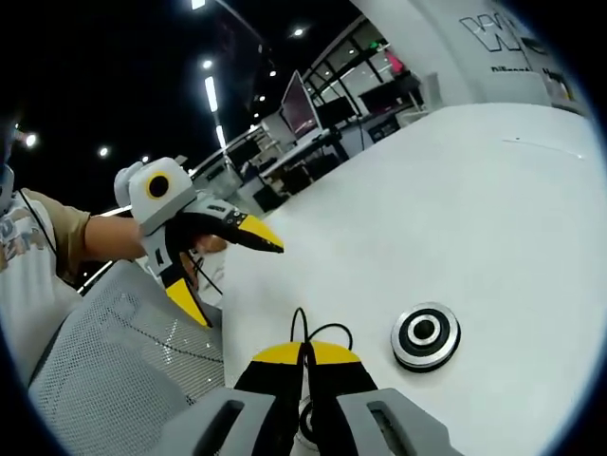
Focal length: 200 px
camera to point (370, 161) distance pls Roughly 460 mm.
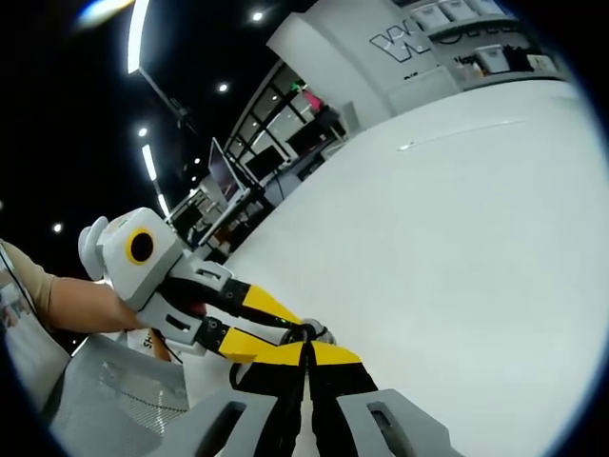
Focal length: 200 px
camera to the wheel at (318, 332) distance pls Roughly 131 mm.
